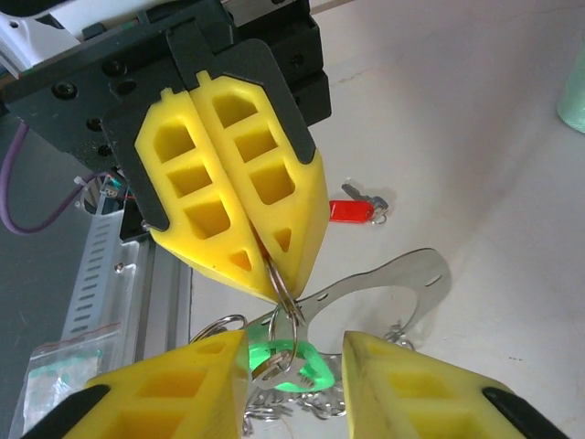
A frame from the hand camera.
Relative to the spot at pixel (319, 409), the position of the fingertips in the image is higher.
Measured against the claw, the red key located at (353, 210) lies right.
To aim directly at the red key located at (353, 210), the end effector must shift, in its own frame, down.
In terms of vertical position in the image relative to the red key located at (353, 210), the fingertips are further down.
